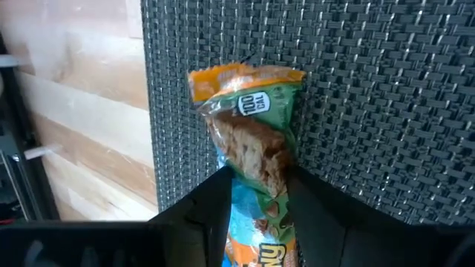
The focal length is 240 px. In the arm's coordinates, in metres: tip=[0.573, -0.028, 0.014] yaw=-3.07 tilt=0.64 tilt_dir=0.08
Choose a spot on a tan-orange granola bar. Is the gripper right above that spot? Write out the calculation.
Tan-orange granola bar: pixel (252, 133)
Where the gripper would land: (261, 177)
Error right in the picture ≈ 0.003 m
Error up in the picture ≈ 0.026 m
Picture right, in the arm's axes = (cos(yaw), sin(yaw)) = (cos(-3.07), sin(-3.07)) = (-0.997, -0.072)
Picture up, in the arm's axes = (-sin(yaw), cos(yaw)) = (0.072, -0.997)
Move = error right × picture right + error up × picture up = 0.003 × (-0.997, -0.072) + 0.026 × (0.072, -0.997) = (-0.001, -0.026) m
New position = tip + move = (0.573, -0.028) + (-0.001, -0.026) = (0.572, -0.054) m
Length of the move = √((-0.001)² + (-0.026)²) = 0.026 m
Lined up (within 0.02 m)? 0.026 ≥ 0.02, so no
